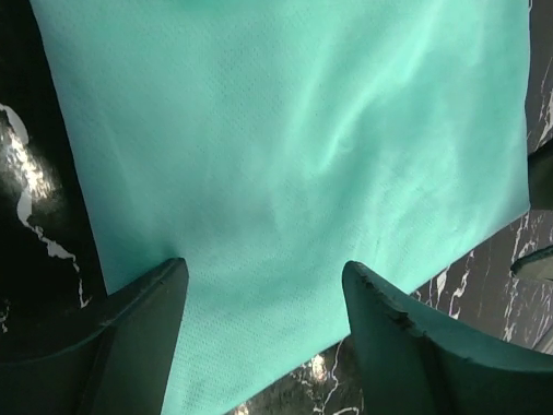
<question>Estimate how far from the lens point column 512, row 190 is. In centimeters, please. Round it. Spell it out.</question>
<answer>Twenty-four centimetres.</answer>
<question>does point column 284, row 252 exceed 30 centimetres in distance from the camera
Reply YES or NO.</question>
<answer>NO.</answer>
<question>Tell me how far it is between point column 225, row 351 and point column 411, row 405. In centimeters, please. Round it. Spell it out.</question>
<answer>Nine centimetres.</answer>
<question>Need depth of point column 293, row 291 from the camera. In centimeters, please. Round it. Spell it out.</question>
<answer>Eighteen centimetres.</answer>
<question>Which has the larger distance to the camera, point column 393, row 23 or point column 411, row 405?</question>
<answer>Point column 393, row 23.</answer>
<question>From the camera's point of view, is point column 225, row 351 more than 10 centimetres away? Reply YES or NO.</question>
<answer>YES.</answer>
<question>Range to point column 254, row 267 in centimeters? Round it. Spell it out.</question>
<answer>Seventeen centimetres.</answer>
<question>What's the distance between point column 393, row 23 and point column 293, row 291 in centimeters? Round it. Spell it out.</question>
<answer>Eleven centimetres.</answer>
